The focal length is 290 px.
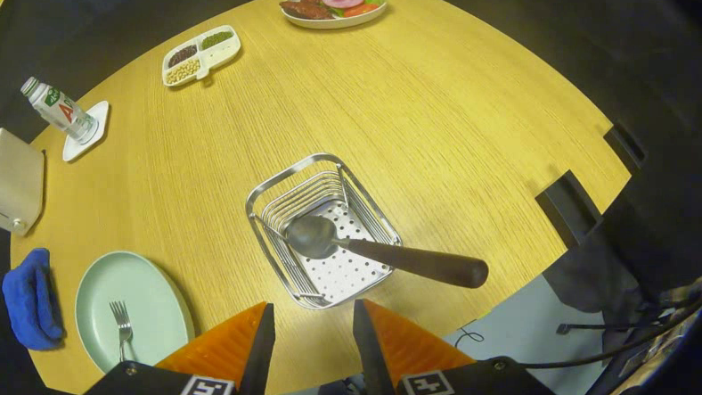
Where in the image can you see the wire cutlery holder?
(346, 270)

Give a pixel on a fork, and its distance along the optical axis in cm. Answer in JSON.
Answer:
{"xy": [123, 328], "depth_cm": 22.4}

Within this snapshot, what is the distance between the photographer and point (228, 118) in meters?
0.341

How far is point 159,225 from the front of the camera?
0.286m

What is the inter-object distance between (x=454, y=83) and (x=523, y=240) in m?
0.220

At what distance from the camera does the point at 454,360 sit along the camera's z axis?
3.29 inches

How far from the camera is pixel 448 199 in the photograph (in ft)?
0.836

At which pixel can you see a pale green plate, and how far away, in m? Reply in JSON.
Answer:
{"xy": [137, 289], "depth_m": 0.244}

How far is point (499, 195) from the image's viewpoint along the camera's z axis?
0.815 ft

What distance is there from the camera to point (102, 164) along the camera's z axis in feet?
1.158

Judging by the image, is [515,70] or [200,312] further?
[515,70]

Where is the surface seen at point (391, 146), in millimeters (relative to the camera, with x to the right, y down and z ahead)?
(41, -58, 287)

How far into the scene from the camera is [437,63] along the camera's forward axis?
0.334m

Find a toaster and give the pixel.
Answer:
(9, 182)

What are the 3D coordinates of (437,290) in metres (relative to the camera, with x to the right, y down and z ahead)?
(0.073, 0.086, 0.222)

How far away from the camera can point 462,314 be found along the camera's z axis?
210mm

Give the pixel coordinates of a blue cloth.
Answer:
(32, 299)

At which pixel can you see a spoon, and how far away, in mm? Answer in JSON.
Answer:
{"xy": [382, 252], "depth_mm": 138}

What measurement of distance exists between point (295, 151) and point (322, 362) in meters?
0.237

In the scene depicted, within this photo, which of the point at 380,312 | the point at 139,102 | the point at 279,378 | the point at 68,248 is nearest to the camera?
the point at 380,312

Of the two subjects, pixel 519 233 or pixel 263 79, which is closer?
pixel 519 233

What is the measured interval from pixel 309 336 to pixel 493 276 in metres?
0.164

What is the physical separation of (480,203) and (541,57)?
35.1 cm
